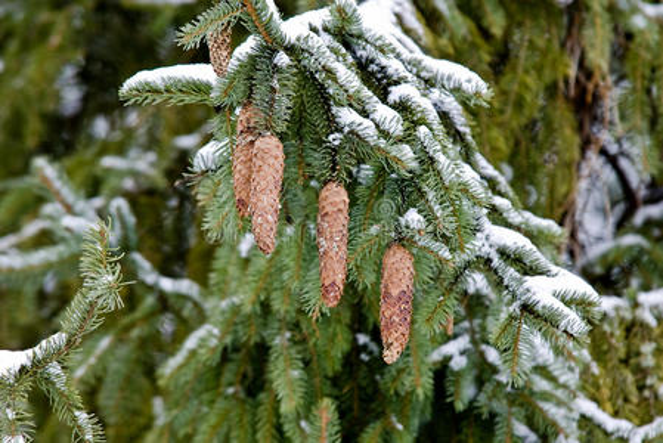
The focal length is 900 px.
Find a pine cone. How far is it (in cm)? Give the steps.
Pixel: (332, 241)
Endpoints: (331, 306), (332, 182)
Size in pixels = √((332 − 331)² + (306 − 182)²) = 124 px
True size ≈ 13.0 cm
Depth = focal length × true size ÷ size in pixels = 900 × 13.0 ÷ 124 = 94.4 cm
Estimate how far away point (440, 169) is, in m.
0.980
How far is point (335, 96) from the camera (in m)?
0.964
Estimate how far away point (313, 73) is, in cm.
96.1
